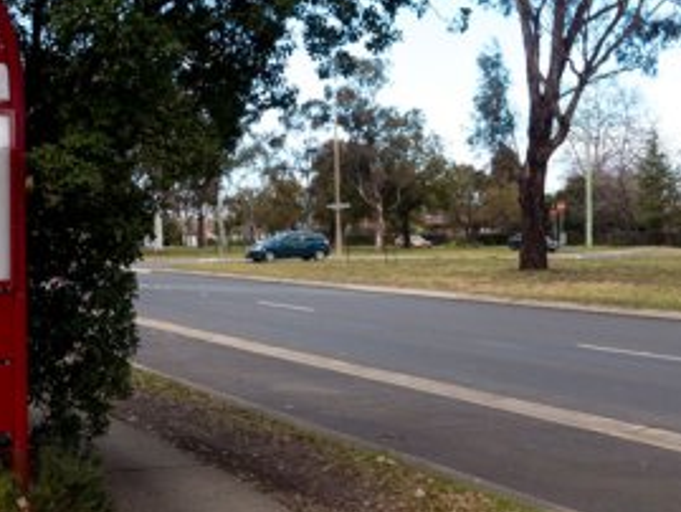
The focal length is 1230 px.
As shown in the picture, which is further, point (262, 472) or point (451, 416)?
point (451, 416)

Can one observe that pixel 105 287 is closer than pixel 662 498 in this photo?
Yes

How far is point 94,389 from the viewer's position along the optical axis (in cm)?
666

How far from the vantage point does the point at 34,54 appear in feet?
22.0

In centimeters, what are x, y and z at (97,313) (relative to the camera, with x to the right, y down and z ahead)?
(-133, 31, 672)

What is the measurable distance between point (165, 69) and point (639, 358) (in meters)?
11.2

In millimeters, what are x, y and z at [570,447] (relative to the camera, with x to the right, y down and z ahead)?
(1821, 1512, 10097)

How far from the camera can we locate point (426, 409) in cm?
1191

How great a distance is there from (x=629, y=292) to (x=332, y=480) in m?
21.0

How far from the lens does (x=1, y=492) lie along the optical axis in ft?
18.9

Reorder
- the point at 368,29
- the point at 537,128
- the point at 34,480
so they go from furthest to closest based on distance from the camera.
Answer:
the point at 537,128 → the point at 368,29 → the point at 34,480

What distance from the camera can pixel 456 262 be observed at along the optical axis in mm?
48153

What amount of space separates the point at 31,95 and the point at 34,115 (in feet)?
0.37

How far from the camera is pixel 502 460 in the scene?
954 centimetres

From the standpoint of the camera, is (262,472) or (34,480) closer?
(34,480)

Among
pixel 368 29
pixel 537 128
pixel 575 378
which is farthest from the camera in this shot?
pixel 537 128

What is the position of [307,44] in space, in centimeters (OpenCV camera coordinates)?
(-22, -139, 804)

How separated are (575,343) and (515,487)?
9.74 metres

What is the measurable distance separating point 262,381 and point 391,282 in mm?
20306

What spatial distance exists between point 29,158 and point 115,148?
519 mm

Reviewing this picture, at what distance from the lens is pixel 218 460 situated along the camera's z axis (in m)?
8.46

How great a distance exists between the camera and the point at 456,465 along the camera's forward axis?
9262 mm

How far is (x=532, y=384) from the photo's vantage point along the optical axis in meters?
13.7
